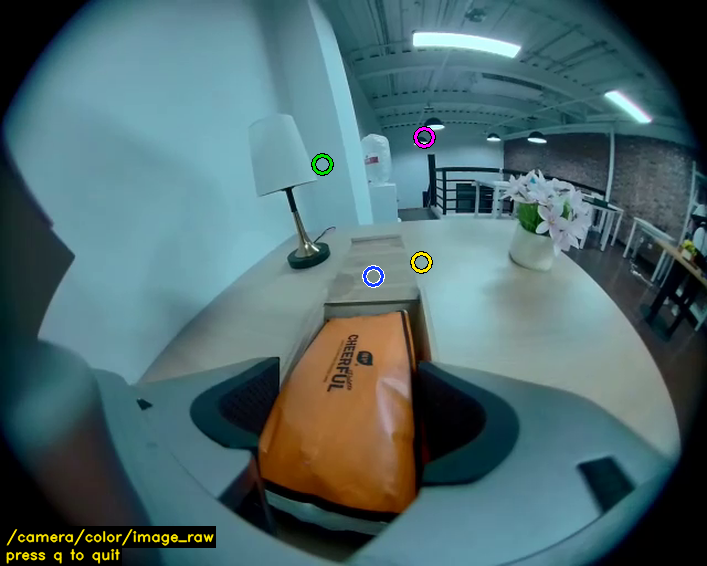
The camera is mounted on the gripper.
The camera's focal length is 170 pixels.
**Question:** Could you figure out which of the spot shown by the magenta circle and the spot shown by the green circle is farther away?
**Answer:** the spot shown by the magenta circle

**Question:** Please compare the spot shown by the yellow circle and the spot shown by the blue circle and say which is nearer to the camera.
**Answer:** the spot shown by the blue circle

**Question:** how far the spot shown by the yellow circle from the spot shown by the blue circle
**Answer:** 19.5 centimetres

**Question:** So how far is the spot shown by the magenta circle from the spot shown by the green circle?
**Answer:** 511.7 centimetres

